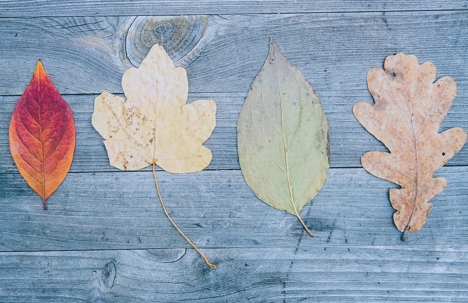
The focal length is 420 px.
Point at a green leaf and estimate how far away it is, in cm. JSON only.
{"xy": [284, 136], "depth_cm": 18.2}
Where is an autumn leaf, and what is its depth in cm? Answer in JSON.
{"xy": [156, 121], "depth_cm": 18.2}
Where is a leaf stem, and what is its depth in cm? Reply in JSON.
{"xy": [175, 225], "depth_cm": 18.5}
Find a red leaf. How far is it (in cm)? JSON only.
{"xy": [41, 135], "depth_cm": 18.2}
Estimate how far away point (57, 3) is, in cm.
19.0
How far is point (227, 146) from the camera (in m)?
0.187
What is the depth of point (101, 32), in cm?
19.0
